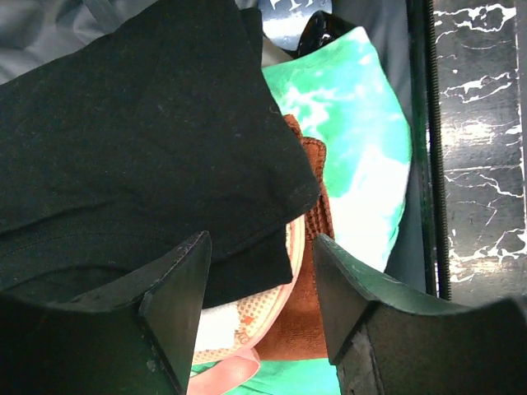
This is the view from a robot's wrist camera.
Which half of the photo would a careless crop have to discard to lose the part of the black garment at (146, 139), left or right?
[a] left [b] right
Answer: a
Which side of the image is free of the black garment at (146, 139), right or left?
[a] left [b] right
Answer: b
